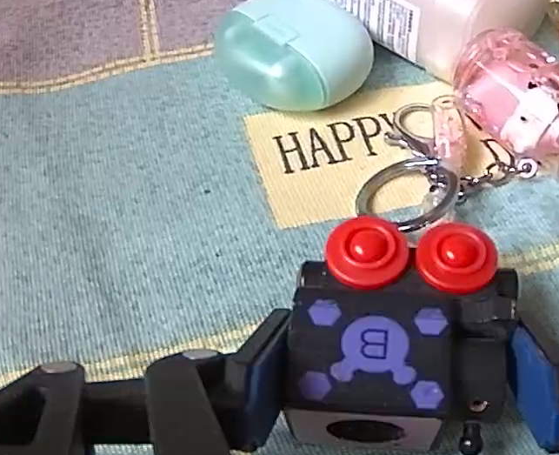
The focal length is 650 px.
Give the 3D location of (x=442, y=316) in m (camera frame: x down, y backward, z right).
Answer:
(0.018, -0.128, 0.033)

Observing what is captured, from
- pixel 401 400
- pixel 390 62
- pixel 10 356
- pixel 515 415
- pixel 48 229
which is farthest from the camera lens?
pixel 390 62

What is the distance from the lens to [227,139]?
0.711ft

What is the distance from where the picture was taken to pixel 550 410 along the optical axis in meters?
0.10

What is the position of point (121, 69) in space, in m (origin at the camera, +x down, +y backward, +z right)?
(-0.060, -0.242, -0.063)

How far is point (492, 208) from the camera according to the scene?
0.19m

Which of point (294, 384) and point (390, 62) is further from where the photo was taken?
point (390, 62)

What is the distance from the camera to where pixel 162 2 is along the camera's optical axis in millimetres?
267

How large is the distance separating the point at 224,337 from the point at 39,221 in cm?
7.4

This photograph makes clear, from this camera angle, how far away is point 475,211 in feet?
0.62

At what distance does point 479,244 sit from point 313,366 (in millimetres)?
45

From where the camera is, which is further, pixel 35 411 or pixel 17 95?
pixel 17 95

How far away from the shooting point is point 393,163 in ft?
0.66

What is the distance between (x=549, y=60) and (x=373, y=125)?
0.208 feet

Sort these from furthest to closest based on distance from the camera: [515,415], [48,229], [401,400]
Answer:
[48,229], [515,415], [401,400]

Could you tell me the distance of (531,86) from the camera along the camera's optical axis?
0.19 meters

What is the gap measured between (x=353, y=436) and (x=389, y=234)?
4.4cm

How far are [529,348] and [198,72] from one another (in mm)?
167

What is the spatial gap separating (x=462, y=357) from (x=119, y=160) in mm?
135

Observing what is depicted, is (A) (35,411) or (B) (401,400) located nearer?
(A) (35,411)

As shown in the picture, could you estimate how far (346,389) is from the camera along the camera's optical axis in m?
0.12

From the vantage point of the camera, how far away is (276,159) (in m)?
0.21

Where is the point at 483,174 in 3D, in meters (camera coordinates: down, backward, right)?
(-0.016, -0.193, 0.063)
